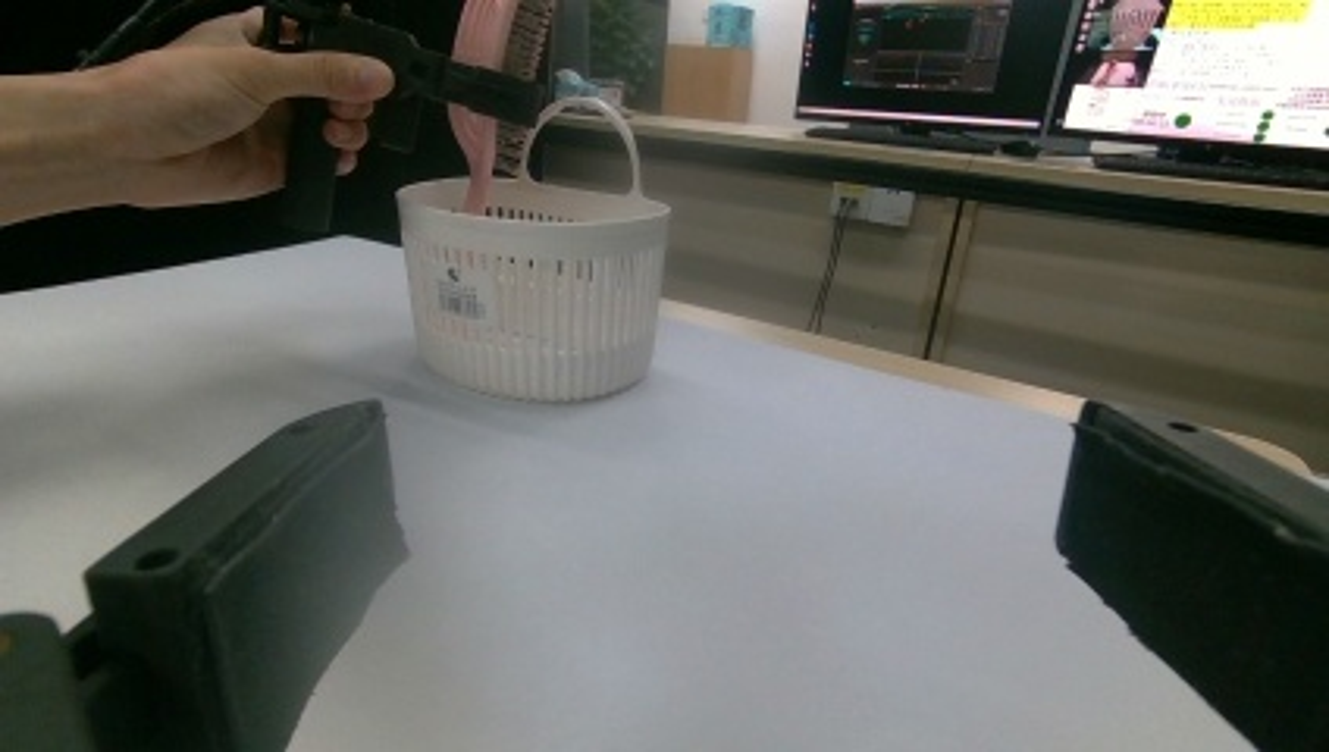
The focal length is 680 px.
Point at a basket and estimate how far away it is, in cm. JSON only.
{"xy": [534, 274], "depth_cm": 34.2}
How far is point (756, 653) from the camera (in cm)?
22.1
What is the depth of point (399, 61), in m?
0.325
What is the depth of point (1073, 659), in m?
0.225
